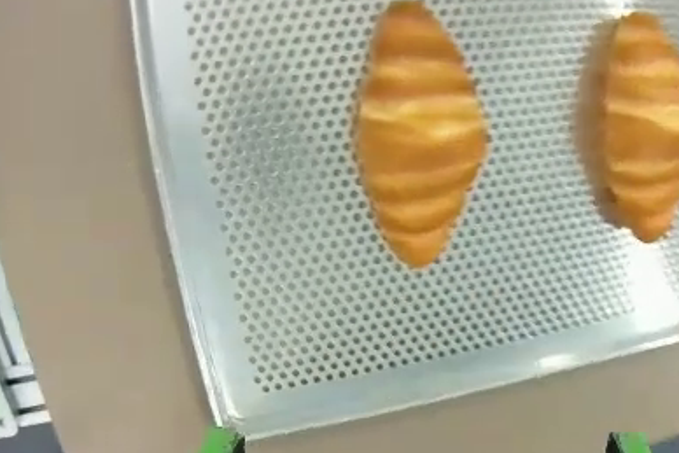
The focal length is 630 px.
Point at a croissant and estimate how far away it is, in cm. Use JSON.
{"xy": [419, 119], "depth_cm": 31.4}
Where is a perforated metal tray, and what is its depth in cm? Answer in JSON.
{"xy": [317, 329], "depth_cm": 38.0}
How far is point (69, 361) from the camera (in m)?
0.347
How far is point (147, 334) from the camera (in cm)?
35.6
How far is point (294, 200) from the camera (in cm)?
35.5
